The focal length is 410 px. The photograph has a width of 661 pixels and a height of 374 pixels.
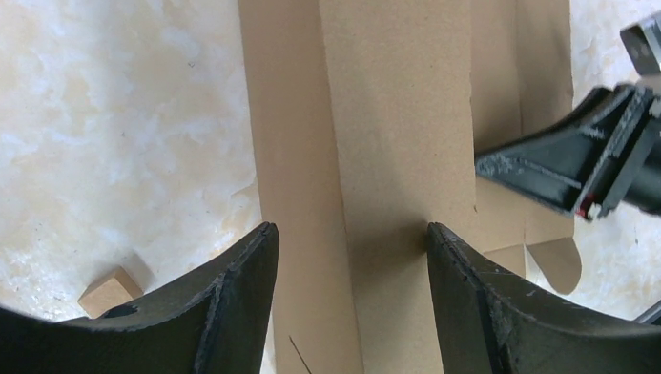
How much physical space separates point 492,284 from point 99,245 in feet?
0.854

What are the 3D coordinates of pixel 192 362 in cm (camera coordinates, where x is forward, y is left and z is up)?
(7.4, 2.4, -3.1)

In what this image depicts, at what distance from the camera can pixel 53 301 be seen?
26.7 cm

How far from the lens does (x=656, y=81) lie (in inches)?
11.23

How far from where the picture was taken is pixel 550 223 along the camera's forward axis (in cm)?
37.8

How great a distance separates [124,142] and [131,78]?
4.1cm

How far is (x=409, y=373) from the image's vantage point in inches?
5.83

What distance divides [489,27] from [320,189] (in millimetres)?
280

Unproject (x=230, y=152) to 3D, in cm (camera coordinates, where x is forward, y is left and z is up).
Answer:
(29.2, 7.0, 2.4)

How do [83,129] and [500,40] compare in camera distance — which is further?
[500,40]

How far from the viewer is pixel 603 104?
0.920 ft

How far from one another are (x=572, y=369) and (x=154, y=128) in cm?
27.6

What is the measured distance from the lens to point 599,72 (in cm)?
39.4

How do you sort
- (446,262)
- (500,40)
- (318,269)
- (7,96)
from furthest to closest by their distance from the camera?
(500,40)
(7,96)
(318,269)
(446,262)

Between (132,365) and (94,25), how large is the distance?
0.267 m

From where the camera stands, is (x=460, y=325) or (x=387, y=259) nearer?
(x=460, y=325)

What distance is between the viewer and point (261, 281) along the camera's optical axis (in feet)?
0.408

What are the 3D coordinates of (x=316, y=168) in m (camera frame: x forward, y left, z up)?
(0.152, 0.005, 0.007)

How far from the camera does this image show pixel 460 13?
5.47 inches

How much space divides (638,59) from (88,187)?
1.319 ft

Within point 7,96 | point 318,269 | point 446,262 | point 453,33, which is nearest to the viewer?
point 446,262

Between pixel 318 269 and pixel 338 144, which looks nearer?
pixel 338 144

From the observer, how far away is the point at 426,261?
0.484 feet
